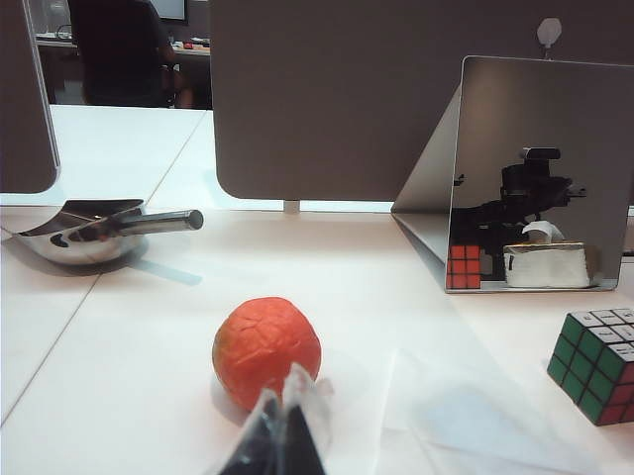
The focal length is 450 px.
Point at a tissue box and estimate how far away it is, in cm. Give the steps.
Pixel: (565, 264)
Endpoints: (550, 243), (550, 287)
Span in pixels = 287 - 243 = 44 px
True span ≈ 4.7 cm
Depth = focal length · true span / span in pixels = 450 · 4.7 / 44 = 48.1 cm
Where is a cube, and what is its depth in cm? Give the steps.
Pixel: (590, 365)
Endpoints: (590, 311), (590, 420)
Span in pixels = 420 - 311 = 109 px
True span ≈ 7.7 cm
Depth = focal length · true span / span in pixels = 450 · 7.7 / 109 = 31.8 cm
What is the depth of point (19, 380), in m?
0.324
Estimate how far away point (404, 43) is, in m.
0.546
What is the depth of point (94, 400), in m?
0.312
